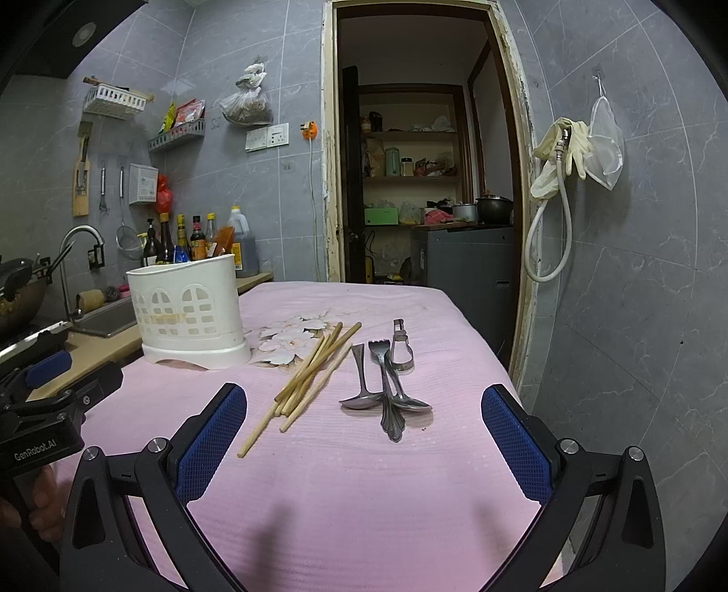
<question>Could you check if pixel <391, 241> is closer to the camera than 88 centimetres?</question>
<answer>No.</answer>
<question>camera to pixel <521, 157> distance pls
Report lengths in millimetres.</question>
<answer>It's 802 millimetres away.</answer>
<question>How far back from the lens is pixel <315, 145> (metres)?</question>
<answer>Roughly 0.852 metres from the viewpoint.</answer>
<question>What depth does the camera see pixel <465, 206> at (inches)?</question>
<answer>That's 57.1 inches.</answer>
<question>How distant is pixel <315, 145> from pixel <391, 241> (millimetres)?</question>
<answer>My estimate is 1370 millimetres.</answer>
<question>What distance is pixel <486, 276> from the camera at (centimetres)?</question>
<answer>I'd estimate 127.2 centimetres.</answer>
